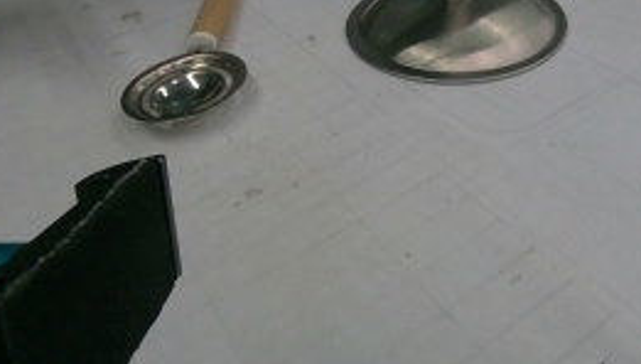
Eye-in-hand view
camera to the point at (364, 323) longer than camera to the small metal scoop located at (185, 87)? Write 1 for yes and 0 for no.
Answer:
0
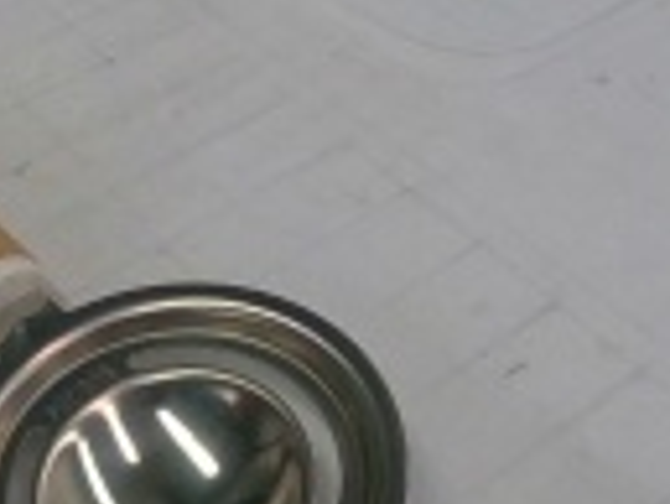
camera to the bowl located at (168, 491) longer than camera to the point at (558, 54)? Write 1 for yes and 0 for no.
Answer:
0
